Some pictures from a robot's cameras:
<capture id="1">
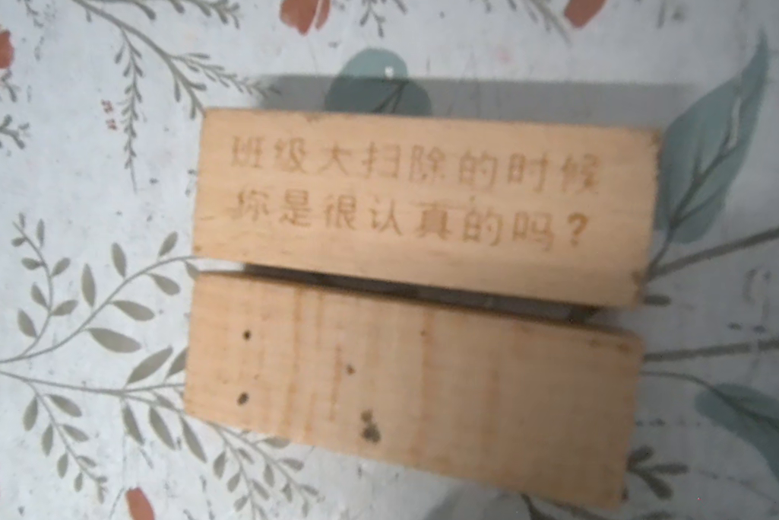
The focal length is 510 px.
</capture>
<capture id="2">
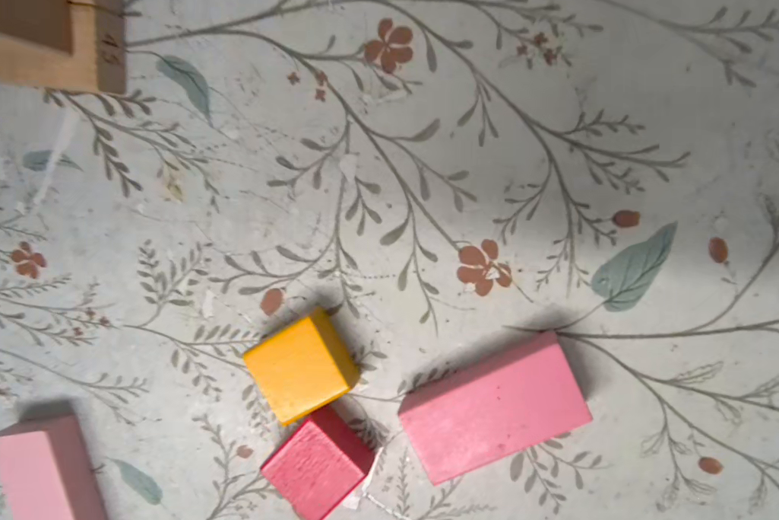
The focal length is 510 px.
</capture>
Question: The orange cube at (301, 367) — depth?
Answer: roughly 18.0 cm

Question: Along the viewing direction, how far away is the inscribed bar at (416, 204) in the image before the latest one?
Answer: roughly 8.0 cm

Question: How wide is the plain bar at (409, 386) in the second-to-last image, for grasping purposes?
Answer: roughly 2.5 cm

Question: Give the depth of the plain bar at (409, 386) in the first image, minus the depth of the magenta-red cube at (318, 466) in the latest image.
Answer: -10.5 cm

